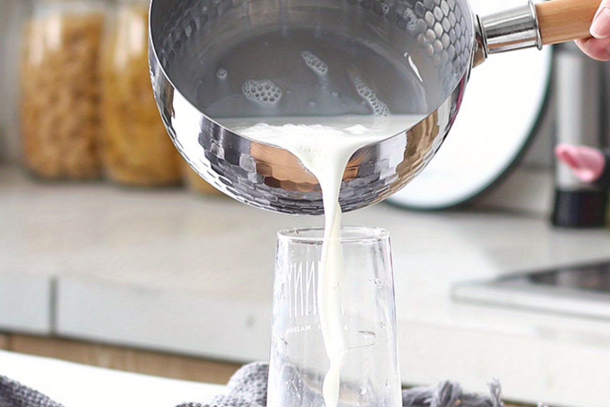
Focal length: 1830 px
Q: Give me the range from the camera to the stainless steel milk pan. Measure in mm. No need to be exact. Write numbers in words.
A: one thousand fifty-five millimetres
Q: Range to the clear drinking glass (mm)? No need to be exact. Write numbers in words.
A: nine hundred fifty-four millimetres
